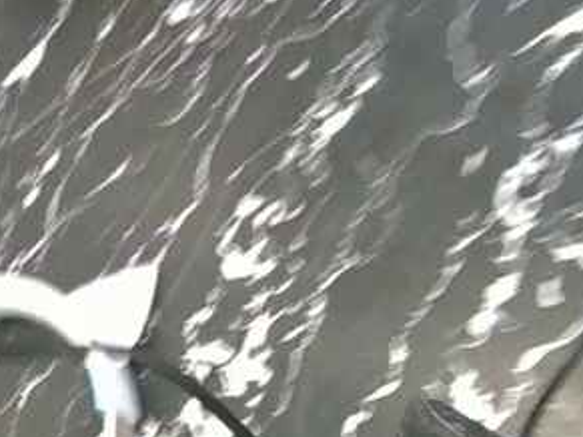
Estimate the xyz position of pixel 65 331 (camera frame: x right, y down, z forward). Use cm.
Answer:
(-11.4, 5.6, 42.3)

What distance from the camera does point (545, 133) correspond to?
40.5cm

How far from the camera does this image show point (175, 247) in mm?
442

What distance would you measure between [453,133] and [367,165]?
0.042 m

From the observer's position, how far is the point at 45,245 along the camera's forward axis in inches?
18.36

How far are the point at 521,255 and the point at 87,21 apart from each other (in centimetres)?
28.1

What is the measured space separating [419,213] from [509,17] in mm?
102

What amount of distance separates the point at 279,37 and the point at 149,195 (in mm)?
106

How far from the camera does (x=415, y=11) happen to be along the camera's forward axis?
17.49 inches

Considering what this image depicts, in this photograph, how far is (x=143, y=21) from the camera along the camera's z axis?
1.623ft

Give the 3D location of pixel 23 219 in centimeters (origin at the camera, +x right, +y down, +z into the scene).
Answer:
(-15.1, 0.0, 47.6)

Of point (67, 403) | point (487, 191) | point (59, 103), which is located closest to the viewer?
point (487, 191)

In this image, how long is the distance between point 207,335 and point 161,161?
0.329ft

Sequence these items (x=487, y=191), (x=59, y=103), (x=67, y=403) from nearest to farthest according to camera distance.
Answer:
(x=487, y=191), (x=67, y=403), (x=59, y=103)

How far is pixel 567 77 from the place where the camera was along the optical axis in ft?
1.346

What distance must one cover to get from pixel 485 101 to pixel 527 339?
0.371ft

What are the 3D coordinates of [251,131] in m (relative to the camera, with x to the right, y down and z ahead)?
(-0.022, -0.044, 0.451)

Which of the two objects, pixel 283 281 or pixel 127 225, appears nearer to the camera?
pixel 283 281

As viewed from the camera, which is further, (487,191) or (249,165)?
(249,165)

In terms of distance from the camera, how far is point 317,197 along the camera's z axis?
428 mm

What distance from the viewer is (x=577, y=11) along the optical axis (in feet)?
1.377

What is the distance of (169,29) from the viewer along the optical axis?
0.487 m
